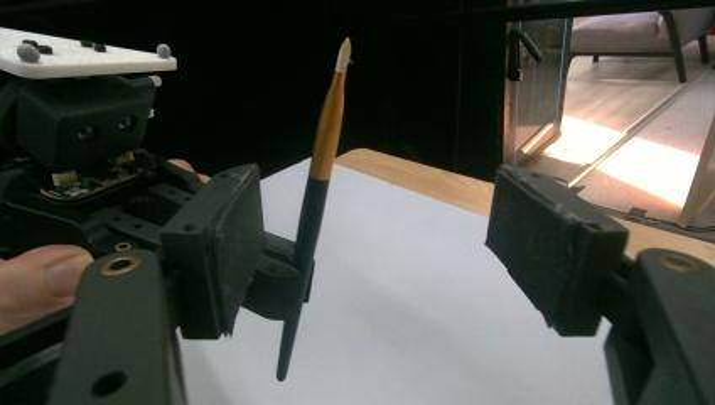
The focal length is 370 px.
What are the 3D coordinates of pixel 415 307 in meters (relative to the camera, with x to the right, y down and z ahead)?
(0.052, 0.092, 0.320)

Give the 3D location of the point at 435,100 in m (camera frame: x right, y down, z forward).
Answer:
(0.313, -0.402, 1.427)

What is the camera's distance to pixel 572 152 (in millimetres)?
1886

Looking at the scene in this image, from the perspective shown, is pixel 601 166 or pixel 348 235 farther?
pixel 601 166

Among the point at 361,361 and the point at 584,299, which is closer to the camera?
the point at 584,299

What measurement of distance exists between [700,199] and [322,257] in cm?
149.8

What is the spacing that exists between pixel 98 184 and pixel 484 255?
322 millimetres

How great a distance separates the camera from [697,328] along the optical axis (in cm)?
5.3

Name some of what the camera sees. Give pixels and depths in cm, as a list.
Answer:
- paintbrush (316, 191): 12.0 cm

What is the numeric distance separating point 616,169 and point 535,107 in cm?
47.4

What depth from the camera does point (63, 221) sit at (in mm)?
135

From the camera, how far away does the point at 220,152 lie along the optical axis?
1141 millimetres

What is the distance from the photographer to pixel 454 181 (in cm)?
53.4

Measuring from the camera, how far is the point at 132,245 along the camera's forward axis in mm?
137

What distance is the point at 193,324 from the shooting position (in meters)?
0.08

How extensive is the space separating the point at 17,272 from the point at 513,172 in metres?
0.17

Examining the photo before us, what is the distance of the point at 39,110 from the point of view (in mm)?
128

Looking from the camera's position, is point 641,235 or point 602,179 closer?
point 641,235
